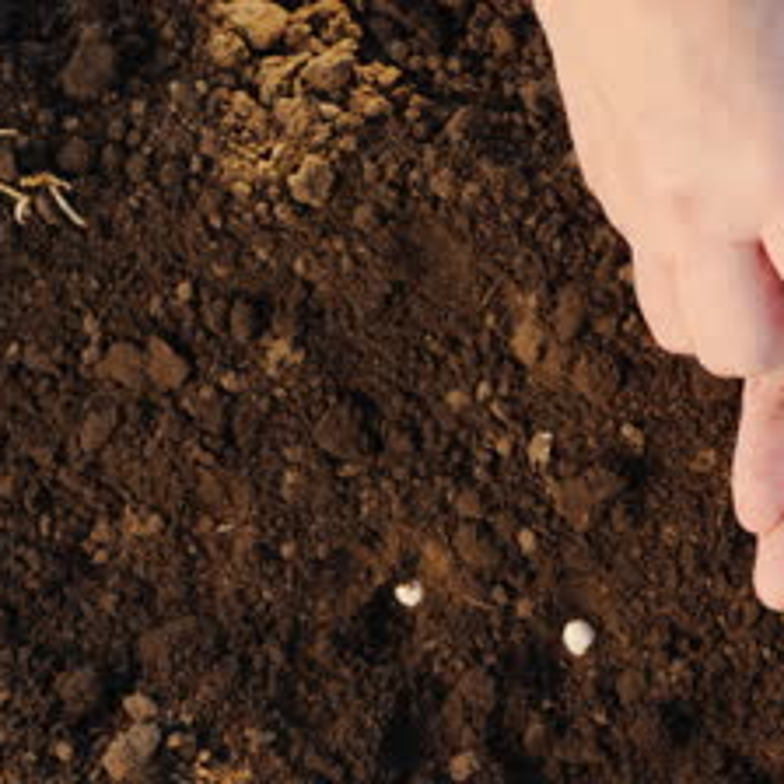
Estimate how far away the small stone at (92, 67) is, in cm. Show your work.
Edges: (102, 28), (68, 96)
Actual span ≈ 2.3 cm
Span in the image = √((102 - 68)² + (96 - 28)²) = 76 px
Focal length ≈ 2440 px
Depth = focal length × actual span / span in the image = 2440 × 2.3 / 76 = 73.8 cm
